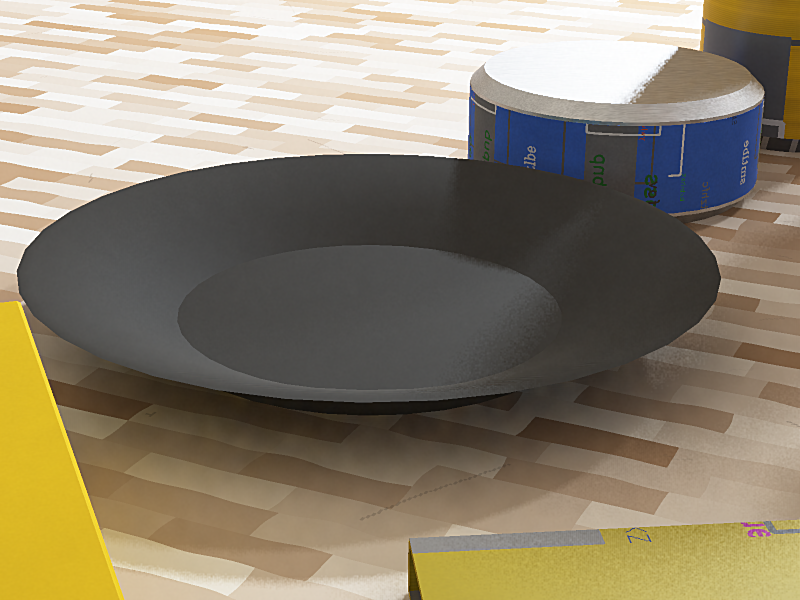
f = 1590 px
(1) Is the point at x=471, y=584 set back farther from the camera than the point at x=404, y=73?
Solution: no
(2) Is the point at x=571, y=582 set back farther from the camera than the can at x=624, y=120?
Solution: no
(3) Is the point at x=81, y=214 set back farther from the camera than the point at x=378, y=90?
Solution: no
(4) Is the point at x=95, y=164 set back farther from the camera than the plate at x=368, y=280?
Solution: yes
